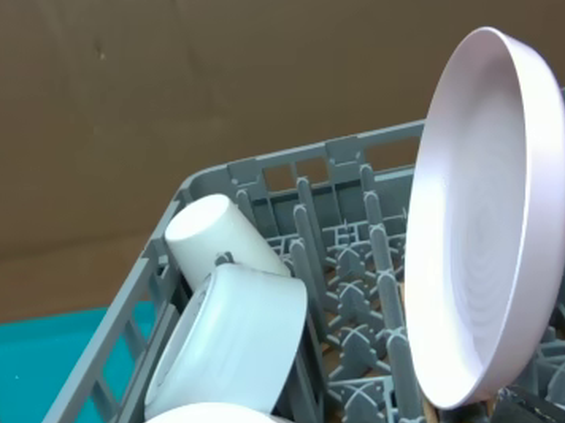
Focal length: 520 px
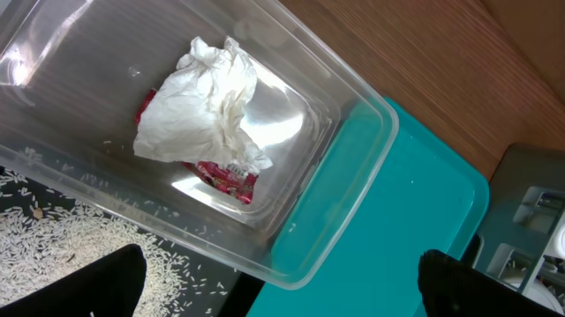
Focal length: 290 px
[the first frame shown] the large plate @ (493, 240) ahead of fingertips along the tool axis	16.2 cm.
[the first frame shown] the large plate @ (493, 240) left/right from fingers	12.5 cm to the right.
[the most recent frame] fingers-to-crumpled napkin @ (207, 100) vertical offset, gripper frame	0.5 cm up.
